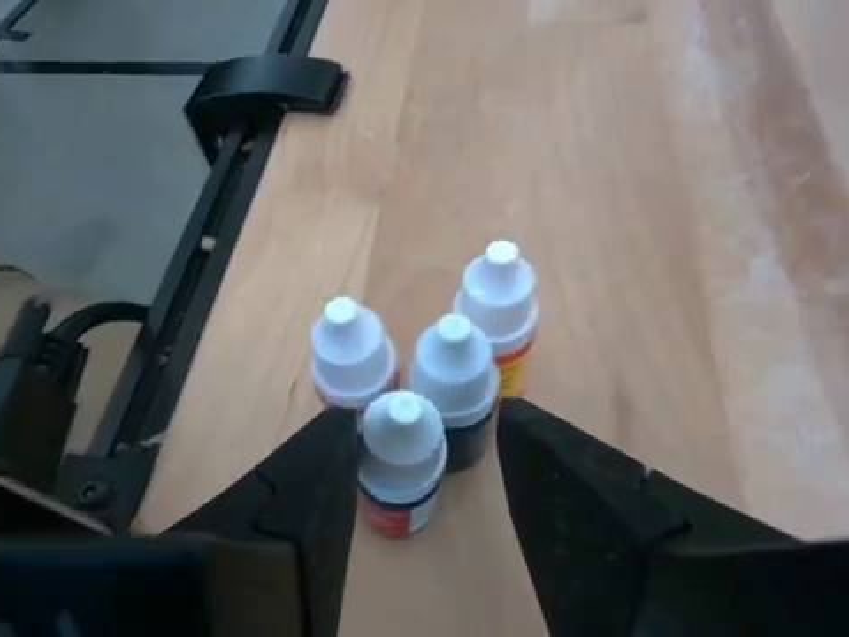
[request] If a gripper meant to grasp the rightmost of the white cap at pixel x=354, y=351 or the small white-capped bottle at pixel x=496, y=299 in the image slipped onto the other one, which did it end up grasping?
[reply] The white cap.
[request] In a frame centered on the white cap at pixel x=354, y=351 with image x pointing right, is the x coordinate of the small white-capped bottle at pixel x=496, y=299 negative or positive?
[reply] Positive.
